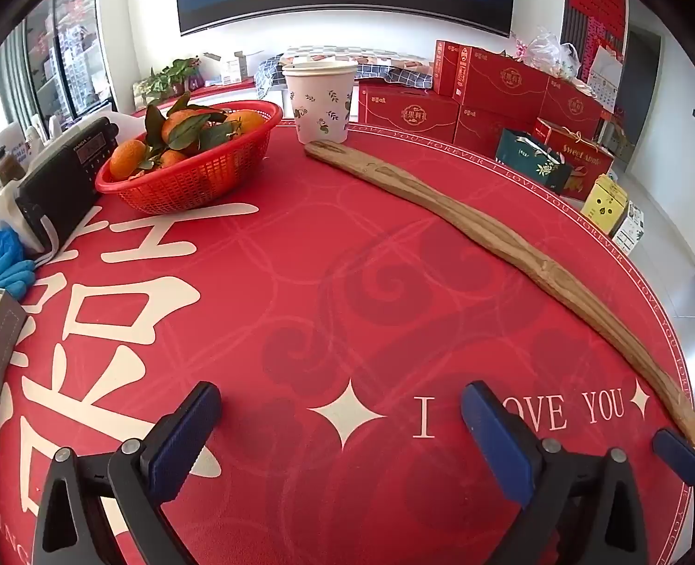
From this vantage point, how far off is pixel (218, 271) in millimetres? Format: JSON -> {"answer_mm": 153}
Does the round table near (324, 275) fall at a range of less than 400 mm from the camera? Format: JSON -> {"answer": true}
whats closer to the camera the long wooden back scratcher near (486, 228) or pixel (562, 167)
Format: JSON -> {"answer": "long wooden back scratcher near (486, 228)"}
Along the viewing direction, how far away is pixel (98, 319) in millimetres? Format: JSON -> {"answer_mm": 129}
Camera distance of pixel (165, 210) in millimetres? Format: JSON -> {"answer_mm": 178}
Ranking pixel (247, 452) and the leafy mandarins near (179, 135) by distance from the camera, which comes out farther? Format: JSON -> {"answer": "leafy mandarins near (179, 135)"}
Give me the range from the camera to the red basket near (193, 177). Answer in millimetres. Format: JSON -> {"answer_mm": 159}
